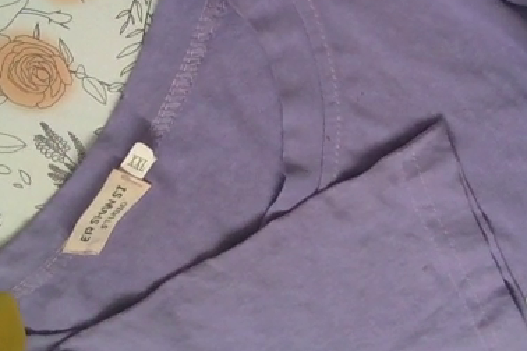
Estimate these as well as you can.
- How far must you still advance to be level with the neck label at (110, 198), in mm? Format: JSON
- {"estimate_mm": 104}
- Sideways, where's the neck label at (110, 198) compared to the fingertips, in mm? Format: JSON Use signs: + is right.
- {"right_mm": -68}
